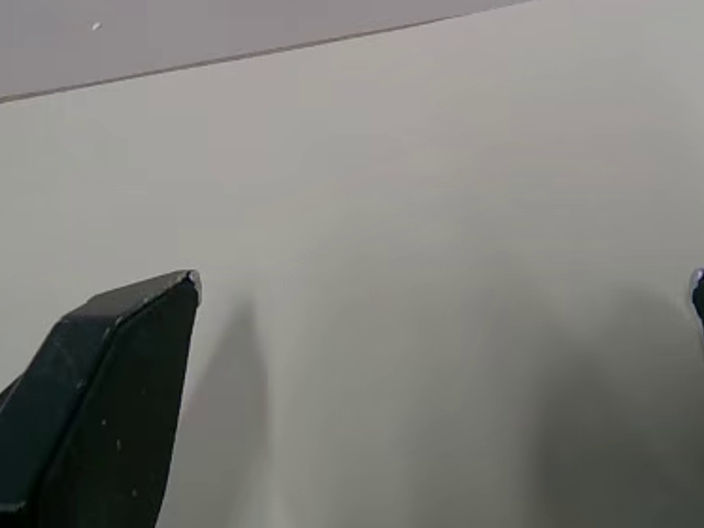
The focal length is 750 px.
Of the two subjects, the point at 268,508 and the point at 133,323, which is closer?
the point at 133,323

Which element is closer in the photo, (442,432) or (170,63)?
(442,432)

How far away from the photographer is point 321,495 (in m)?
0.098

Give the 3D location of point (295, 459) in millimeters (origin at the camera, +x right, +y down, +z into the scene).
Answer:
(-8, 27, 102)

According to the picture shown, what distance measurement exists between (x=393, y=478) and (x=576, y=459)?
24 mm

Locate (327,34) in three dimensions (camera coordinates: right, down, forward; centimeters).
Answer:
(-0.6, -5.6, 18.2)

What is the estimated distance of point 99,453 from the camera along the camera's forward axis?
0.221 ft

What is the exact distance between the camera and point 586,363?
0.337ft

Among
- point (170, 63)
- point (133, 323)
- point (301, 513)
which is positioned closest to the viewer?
point (133, 323)

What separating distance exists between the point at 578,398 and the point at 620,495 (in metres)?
0.014

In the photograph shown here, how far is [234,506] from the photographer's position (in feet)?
0.327

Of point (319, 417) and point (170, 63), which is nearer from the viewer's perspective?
point (319, 417)

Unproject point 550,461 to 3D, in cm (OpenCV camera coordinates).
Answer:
(2.6, 2.6, 9.5)

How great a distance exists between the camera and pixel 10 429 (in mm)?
63

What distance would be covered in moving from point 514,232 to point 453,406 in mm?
33

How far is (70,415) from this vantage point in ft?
0.209

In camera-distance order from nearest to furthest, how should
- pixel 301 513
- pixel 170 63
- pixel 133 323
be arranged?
1. pixel 133 323
2. pixel 301 513
3. pixel 170 63

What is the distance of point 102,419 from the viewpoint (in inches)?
2.69

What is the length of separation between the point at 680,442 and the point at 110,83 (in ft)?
0.484

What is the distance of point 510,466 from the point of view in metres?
0.095

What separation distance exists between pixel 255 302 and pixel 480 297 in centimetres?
3.6

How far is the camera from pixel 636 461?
0.093 meters
